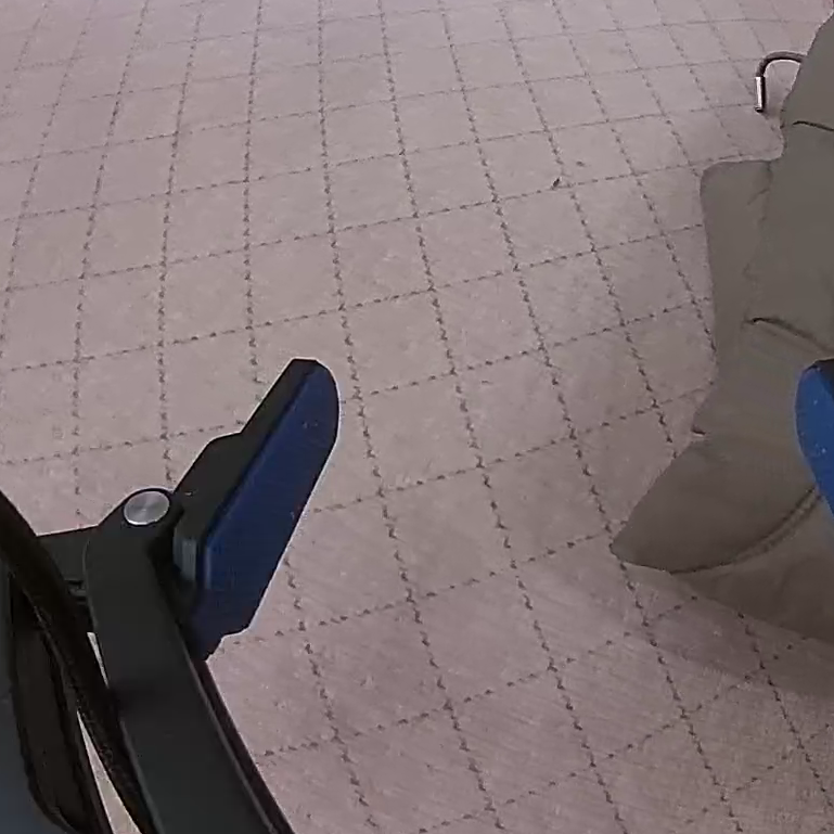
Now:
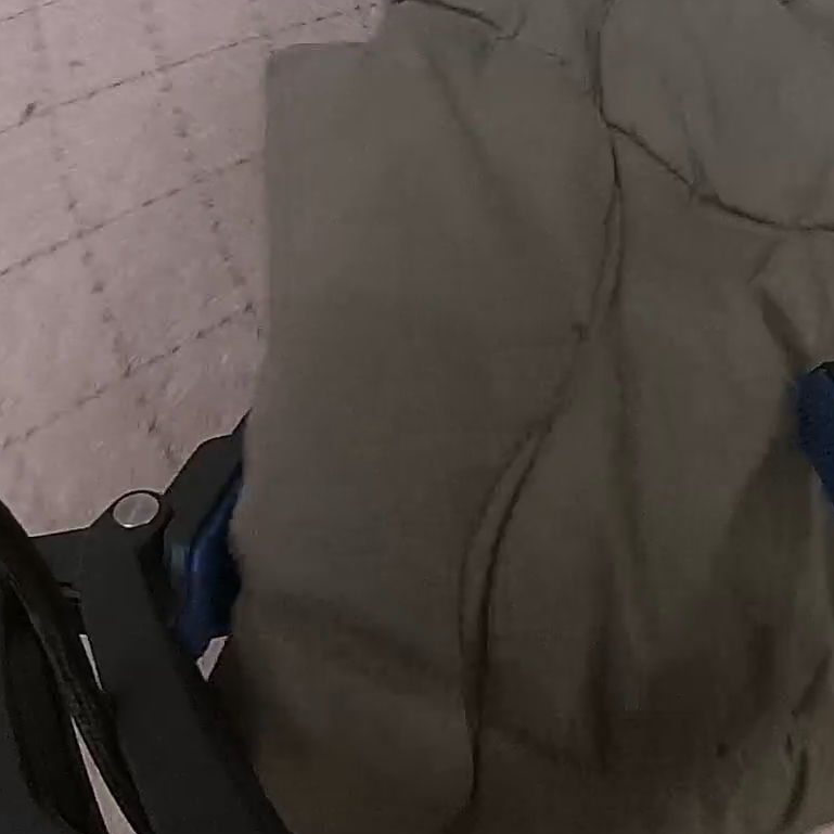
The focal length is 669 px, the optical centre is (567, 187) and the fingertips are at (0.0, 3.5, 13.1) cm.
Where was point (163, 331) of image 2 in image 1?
[643, 305]
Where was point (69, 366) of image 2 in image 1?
[586, 314]
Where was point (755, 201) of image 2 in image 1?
out of view
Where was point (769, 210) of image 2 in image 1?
out of view
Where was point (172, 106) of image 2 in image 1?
[643, 194]
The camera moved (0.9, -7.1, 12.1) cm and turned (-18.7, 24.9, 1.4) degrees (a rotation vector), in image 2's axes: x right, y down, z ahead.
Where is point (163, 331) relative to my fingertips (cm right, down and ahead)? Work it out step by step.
In image 1: (643, 305)
Lens distortion: large, but it mostly cancels out here
With the camera's turn undone = (643, 305) rotated by (18.7, -24.9, -1.4) degrees = (342, 83)
Parallax in y = 83 − 331 = -248 px
Pixels from centre = 83 − 187 = -104 px
Depth = (focal length × move down − pixels from centre × move ahead) / parallax = (669 × (-7.1) − (-104) × 12.1) / (-248) = (-4749.9 − (-1258.4)) / (-248) = -3491.5 / (-248) = 14.1 cm
Right of the camera ≈ -10.0 cm
Down from the camera ≈ 3.6 cm
Offset = (right, down, depth) − fingertips = (-10.0, 3.6, 14.1) − (0.0, 3.5, 13.1) = (-10.0, 0.1, 1.0) cm
Would closing now pinch that exact spot? no
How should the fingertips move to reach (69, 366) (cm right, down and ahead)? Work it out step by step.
In image 1: (586, 314)
Lens distortion: too large to triangulate
Depth by eye ≈ 11.5 cm
Right of the camera ≈ -11.1 cm
Down from the camera ≈ 4.0 cm
Offset = (right, down, depth) − fingertips = (-11.1, 4.0, 11.5) − (0.0, 3.5, 13.1) = (-11.1, 0.5, -1.6) cm
Would closing now pinch that exact spot? no
